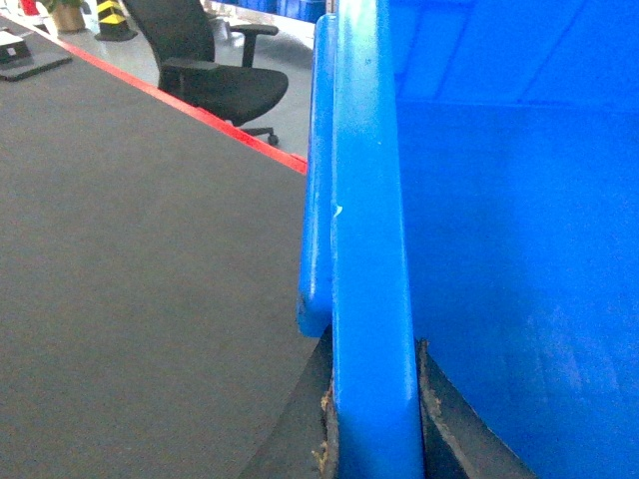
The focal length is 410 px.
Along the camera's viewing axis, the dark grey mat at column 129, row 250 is 504 millimeters out.
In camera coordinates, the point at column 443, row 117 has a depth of 306 millimeters.
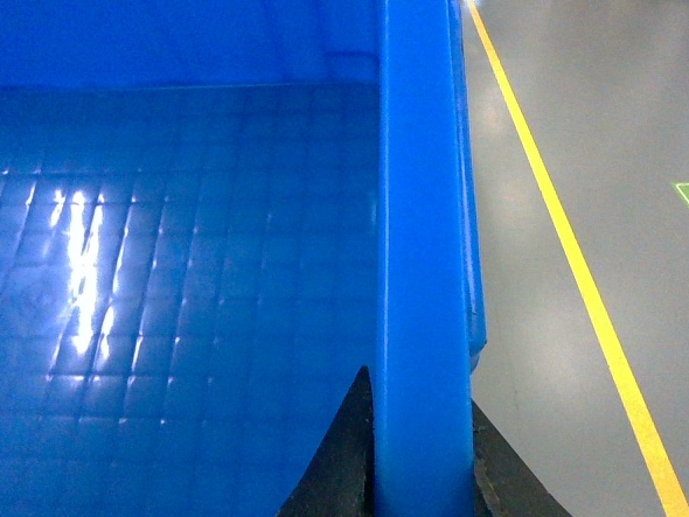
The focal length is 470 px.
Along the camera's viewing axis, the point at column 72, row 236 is 286 millimeters out.
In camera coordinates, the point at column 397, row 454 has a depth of 70 millimeters.
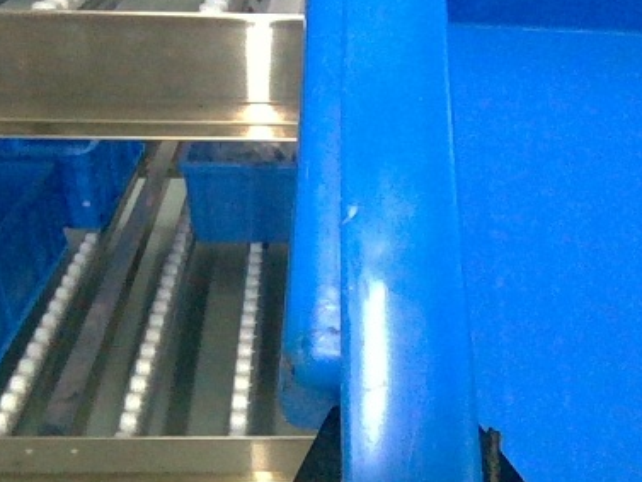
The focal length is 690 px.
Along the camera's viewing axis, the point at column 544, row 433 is 231 millimeters out.
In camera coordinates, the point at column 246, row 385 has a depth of 1043 millimeters.
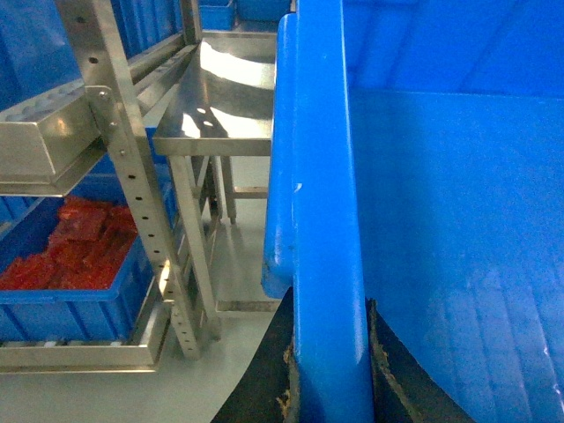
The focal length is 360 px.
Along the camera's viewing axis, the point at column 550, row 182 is 280 millimeters out.
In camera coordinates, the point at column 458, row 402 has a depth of 202 millimeters.
